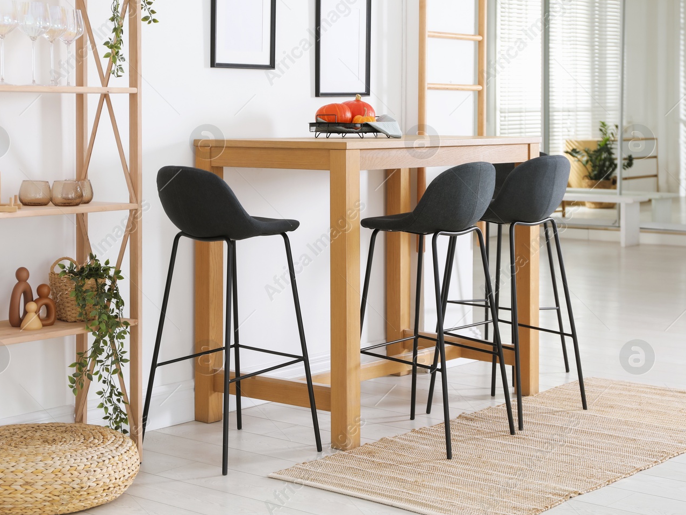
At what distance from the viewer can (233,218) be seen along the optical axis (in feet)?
10.2

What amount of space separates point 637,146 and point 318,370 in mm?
6243

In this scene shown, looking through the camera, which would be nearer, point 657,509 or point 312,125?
point 657,509

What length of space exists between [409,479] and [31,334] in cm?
126

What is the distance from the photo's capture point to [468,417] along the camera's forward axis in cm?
374

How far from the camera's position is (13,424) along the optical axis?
315cm

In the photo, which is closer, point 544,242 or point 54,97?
point 54,97

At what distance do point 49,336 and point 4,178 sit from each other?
558 mm

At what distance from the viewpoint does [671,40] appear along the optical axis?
30.1 ft

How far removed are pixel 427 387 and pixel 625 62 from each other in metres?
6.21

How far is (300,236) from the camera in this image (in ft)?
13.7

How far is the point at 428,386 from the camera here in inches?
171

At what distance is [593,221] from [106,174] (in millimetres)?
7253

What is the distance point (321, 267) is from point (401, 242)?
0.46m

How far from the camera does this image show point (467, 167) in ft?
10.7

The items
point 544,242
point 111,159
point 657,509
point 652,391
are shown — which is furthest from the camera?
point 544,242

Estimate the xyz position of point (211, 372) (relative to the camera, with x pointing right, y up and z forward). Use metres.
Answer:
(-0.52, -0.46, 3.76)

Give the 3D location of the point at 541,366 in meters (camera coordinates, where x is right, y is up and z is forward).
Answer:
(0.96, -0.53, 4.65)

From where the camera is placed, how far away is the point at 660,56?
9.26 m

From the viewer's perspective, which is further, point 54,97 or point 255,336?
point 255,336

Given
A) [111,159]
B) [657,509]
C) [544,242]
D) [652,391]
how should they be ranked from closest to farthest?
[657,509] < [111,159] < [652,391] < [544,242]

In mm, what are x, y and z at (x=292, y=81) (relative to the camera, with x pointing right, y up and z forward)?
(-216, 757, 4075)

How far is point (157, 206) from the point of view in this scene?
3.60m
